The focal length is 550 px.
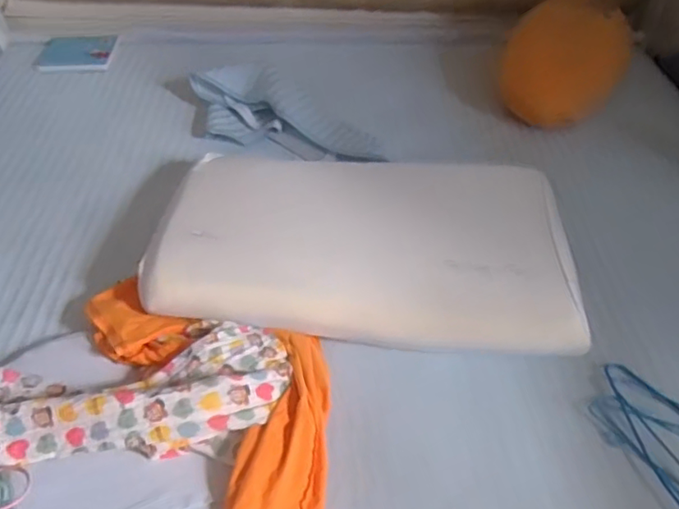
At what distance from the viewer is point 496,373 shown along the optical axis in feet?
2.596

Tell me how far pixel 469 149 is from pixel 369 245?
0.518 m

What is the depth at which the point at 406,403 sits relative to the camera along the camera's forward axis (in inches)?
30.35

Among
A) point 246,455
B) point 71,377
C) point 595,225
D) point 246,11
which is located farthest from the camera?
point 246,11

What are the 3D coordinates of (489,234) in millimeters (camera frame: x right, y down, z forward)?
(235, -31, 843)

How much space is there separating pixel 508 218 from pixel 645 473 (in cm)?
40.2

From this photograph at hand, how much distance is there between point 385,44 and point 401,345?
2.852ft

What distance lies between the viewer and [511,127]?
1.227 metres

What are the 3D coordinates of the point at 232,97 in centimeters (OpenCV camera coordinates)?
(-23.7, -35.2, 124.6)

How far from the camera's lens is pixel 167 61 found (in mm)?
1373

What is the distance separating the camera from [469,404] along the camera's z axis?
30.09 inches

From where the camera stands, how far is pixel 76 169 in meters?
1.141

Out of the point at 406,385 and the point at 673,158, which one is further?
the point at 673,158

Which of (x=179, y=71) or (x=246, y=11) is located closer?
(x=179, y=71)

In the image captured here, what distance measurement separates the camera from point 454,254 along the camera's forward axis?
2.793 feet

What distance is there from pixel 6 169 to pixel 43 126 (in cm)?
14.7

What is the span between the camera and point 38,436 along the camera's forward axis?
0.684 meters

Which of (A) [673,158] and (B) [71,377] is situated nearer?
(B) [71,377]

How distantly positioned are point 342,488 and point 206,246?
15.52 inches

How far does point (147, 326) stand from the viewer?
798 millimetres

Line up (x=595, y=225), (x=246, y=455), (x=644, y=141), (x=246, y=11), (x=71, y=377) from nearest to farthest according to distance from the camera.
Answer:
(x=246, y=455)
(x=71, y=377)
(x=595, y=225)
(x=644, y=141)
(x=246, y=11)

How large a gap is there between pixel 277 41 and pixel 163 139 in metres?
0.437

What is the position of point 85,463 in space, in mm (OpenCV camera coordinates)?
(-306, 253, 685)
